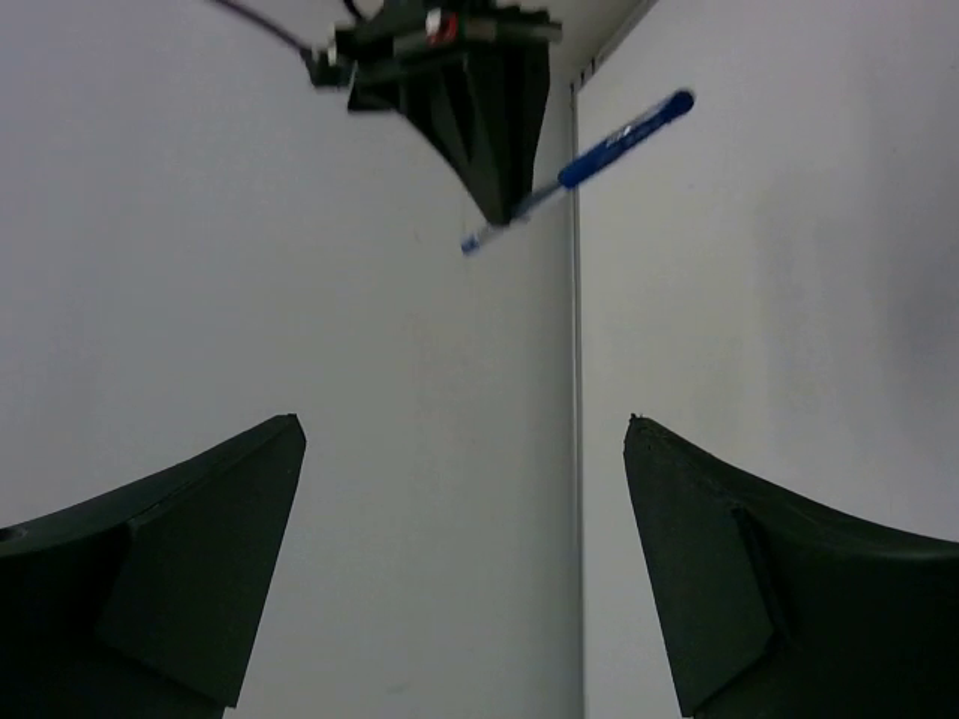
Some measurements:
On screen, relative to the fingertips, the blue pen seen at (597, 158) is higher.
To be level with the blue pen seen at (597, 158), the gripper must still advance 13.7 cm.
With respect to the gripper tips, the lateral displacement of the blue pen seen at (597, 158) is 5.4 cm to the right.
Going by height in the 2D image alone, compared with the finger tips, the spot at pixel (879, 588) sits lower.
